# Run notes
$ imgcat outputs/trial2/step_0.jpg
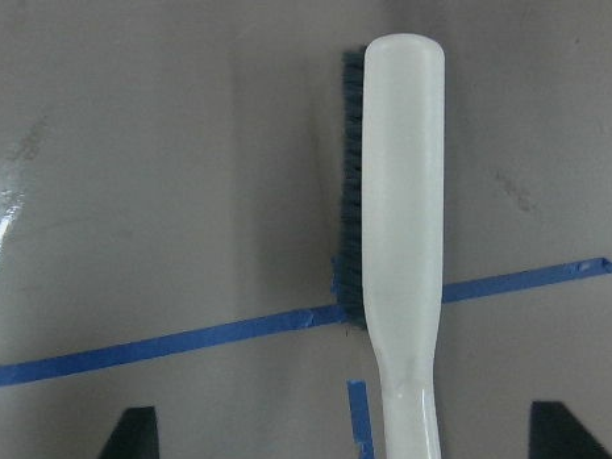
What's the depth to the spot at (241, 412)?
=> 12.6 inches
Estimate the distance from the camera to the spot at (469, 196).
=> 13.1 inches
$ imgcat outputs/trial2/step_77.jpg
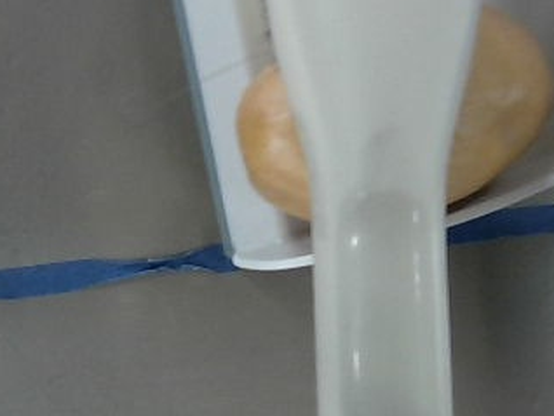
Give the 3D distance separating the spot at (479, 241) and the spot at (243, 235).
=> 3.4 inches
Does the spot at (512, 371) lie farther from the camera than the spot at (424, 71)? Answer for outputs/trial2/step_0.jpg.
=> Yep
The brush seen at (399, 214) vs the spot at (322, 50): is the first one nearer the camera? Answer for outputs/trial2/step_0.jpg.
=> Yep
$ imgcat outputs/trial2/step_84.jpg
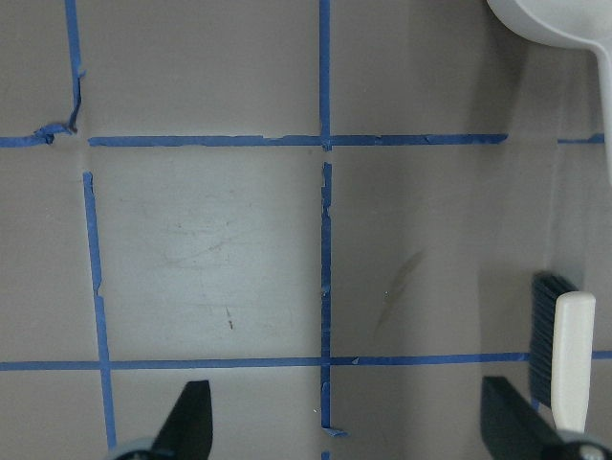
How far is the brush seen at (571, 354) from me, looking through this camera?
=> 17.7 inches
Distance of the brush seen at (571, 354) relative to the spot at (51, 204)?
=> 21.5 inches
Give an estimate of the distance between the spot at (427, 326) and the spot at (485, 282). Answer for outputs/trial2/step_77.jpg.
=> 6.6 inches
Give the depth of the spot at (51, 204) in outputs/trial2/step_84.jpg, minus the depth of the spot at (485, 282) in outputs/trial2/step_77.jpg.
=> 6.1 inches
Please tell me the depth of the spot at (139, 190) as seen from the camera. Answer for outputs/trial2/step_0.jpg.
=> 11.8 inches
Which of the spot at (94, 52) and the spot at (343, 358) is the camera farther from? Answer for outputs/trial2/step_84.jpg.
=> The spot at (343, 358)
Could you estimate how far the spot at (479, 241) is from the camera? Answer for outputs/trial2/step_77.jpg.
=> 11.7 inches
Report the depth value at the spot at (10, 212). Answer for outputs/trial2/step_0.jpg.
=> 11.5 inches
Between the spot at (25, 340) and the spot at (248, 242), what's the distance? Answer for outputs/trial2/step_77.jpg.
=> 3.4 inches
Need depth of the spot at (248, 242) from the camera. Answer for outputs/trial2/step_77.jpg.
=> 11.5 inches
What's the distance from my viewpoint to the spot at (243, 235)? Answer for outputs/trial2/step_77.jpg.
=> 11.5 inches
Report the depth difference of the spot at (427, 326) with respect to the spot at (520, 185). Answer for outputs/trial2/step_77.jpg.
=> -4.0 inches
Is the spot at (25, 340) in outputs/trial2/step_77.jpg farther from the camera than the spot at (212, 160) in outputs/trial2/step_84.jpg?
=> Nope
